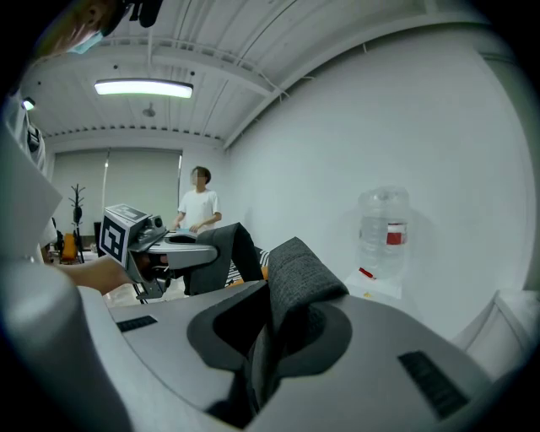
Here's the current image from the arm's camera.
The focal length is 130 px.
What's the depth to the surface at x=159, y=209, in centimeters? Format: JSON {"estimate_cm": 216}
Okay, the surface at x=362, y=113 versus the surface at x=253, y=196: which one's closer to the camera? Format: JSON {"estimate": "surface at x=362, y=113"}
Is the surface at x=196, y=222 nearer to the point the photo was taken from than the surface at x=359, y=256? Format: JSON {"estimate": false}
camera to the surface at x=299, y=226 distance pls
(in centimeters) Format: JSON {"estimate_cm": 125}
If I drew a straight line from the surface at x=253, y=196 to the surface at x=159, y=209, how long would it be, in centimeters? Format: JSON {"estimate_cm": 213}
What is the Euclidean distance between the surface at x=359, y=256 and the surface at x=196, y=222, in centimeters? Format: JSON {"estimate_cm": 161}
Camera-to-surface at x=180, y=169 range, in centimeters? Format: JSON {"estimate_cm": 236}
